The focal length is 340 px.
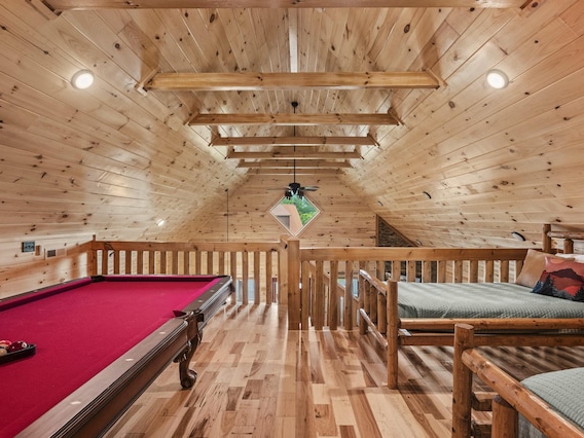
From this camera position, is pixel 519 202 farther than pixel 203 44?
Yes

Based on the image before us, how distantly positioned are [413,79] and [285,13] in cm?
131

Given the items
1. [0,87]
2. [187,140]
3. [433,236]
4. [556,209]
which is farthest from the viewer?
[433,236]

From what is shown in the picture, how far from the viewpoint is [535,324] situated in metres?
1.94

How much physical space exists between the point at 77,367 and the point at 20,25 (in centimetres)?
172

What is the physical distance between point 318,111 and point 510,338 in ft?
12.4

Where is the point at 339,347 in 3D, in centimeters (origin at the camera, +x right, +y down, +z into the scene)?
(43, 117, 309)

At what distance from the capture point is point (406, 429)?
1927 millimetres

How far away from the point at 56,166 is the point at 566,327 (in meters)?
3.88

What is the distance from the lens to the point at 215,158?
5.33 meters

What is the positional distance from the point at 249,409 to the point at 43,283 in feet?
9.44

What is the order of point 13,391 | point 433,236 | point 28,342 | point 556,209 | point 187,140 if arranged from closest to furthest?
point 13,391 < point 28,342 < point 556,209 < point 187,140 < point 433,236

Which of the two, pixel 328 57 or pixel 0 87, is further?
pixel 328 57

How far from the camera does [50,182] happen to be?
2.93m

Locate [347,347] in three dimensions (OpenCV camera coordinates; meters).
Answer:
(0.50, 1.17, 3.10)

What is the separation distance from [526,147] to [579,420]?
224cm

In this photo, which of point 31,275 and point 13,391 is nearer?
point 13,391

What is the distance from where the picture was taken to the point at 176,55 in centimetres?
263

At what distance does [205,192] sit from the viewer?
21.2 feet

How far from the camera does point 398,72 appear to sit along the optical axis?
267 cm

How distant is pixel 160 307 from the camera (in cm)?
185

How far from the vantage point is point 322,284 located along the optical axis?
3571 millimetres

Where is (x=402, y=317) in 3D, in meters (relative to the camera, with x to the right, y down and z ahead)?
(0.85, 0.75, 2.60)
